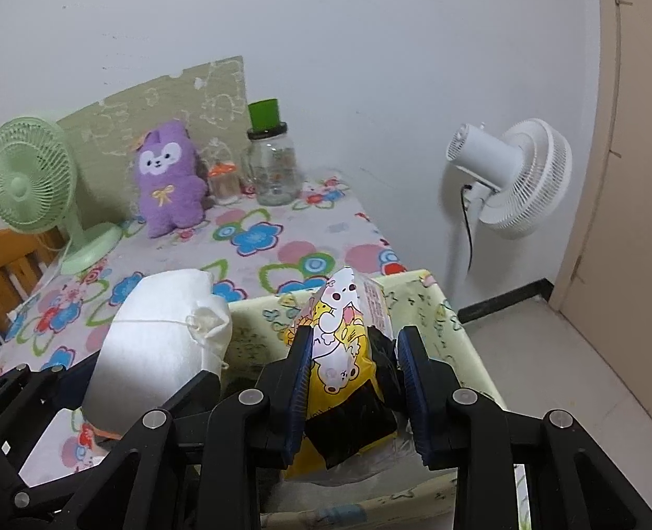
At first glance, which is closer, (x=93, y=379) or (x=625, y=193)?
(x=93, y=379)

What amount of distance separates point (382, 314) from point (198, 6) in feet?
2.193

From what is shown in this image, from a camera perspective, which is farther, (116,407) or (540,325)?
(540,325)

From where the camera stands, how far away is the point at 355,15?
0.513 meters

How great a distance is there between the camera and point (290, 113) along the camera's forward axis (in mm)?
614

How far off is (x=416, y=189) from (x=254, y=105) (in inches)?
18.24

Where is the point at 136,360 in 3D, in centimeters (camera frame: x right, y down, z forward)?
(-8.7, 4.3, 12.4)

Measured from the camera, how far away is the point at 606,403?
739mm

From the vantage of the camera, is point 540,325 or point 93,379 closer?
point 93,379

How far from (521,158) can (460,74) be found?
0.254 m

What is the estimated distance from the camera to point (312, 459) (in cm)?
8.8

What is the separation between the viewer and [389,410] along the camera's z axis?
0.283 ft

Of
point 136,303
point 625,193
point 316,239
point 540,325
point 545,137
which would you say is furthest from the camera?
point 540,325

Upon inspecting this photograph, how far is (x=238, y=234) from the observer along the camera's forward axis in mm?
507

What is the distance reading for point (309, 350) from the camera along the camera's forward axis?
106 millimetres

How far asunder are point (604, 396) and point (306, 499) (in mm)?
1198

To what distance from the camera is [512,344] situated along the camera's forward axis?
1060 millimetres

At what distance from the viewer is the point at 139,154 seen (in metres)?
0.528

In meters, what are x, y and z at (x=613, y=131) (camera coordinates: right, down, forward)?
(0.870, -0.409, 0.625)

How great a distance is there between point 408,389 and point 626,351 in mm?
1259

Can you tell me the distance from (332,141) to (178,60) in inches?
15.00

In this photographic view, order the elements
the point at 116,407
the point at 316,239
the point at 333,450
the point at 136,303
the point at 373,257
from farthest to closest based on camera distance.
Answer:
1. the point at 316,239
2. the point at 373,257
3. the point at 136,303
4. the point at 116,407
5. the point at 333,450

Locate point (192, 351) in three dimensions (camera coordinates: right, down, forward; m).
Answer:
(-0.061, 0.039, 0.135)
